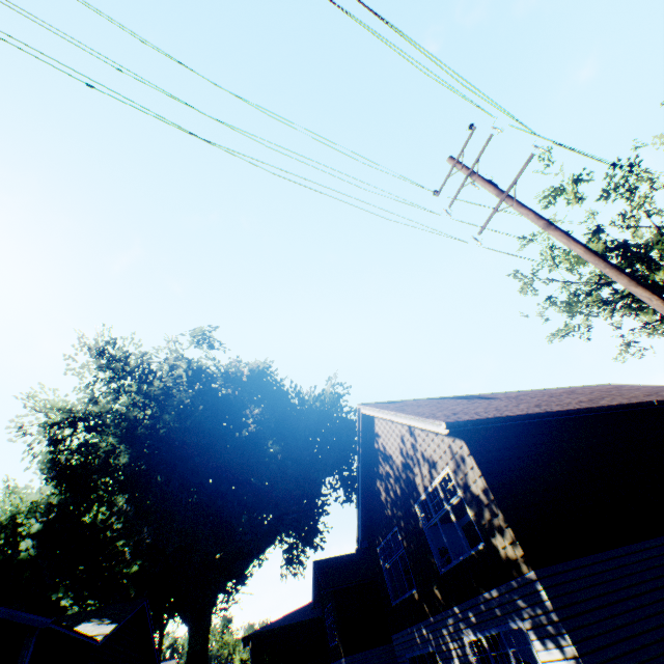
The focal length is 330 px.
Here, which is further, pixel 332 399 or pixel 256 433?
pixel 332 399

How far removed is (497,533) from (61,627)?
12.1m

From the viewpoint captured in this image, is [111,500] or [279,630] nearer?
[111,500]

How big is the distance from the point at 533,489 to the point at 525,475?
0.34 m

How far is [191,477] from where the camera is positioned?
25.6 metres

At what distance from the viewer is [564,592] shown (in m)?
6.75

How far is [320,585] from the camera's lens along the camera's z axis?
2586 cm

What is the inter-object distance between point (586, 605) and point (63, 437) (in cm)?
2790

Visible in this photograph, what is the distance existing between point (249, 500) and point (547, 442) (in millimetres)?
26582

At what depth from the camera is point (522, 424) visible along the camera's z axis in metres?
9.80

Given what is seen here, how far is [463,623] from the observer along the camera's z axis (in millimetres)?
9172

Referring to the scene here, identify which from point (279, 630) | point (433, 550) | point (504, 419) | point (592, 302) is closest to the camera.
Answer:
point (504, 419)

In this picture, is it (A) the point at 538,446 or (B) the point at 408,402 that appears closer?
(A) the point at 538,446

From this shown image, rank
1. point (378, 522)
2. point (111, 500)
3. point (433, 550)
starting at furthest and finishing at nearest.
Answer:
point (111, 500) > point (378, 522) > point (433, 550)

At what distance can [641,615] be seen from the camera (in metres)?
6.69

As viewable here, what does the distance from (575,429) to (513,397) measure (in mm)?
4743

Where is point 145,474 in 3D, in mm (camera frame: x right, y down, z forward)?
(-13866, 10621, 24719)

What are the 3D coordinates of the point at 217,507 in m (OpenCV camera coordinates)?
(-9.36, 14.35, 27.09)

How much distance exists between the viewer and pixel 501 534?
777 centimetres

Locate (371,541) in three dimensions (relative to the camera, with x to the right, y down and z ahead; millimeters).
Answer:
(1865, 9760, 15500)

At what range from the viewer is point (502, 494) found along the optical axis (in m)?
8.10

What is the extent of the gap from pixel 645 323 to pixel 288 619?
46.9 meters

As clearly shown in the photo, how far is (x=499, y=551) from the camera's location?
25.7ft
